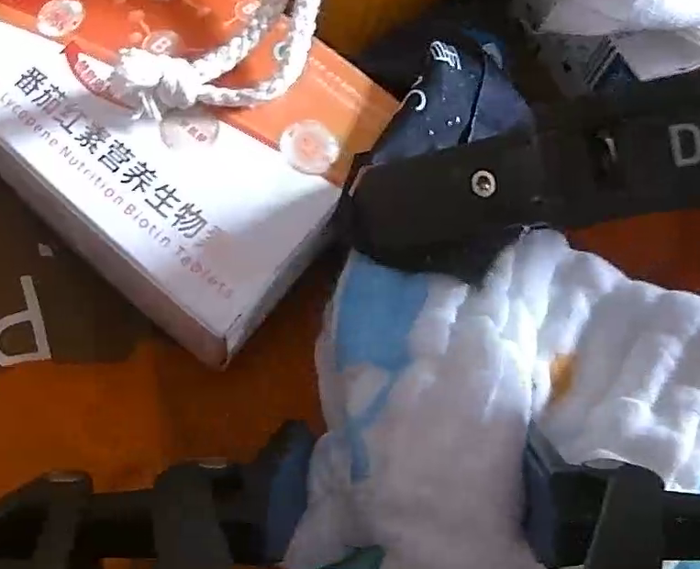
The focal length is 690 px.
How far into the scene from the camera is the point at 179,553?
79mm

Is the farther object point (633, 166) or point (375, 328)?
point (375, 328)

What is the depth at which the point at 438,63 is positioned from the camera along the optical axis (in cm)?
16.8

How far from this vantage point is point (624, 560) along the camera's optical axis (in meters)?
0.07

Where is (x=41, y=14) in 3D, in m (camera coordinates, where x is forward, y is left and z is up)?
(0.153, 0.080, 0.068)

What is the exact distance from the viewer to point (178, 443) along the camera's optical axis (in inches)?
6.02

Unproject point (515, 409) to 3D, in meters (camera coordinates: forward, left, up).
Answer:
(0.124, -0.031, -0.023)

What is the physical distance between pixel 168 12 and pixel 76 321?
8.0 cm

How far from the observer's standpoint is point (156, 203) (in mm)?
147

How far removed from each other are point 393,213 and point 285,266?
2.7 cm

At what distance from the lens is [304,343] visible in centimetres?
16.7

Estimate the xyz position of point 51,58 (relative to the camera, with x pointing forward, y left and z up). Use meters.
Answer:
(0.151, 0.074, 0.055)

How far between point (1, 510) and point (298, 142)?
10.6cm

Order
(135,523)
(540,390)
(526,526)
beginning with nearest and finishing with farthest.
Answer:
1. (135,523)
2. (526,526)
3. (540,390)

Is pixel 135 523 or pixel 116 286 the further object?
pixel 116 286

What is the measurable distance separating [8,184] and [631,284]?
6.29 inches

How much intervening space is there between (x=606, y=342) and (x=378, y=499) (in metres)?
0.06

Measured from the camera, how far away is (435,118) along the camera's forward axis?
0.16 m

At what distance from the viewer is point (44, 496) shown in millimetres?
93

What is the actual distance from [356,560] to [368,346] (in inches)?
1.74

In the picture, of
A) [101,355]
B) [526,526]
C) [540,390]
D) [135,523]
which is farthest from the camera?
[101,355]

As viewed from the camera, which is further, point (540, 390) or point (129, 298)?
point (129, 298)

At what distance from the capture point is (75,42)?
154 mm
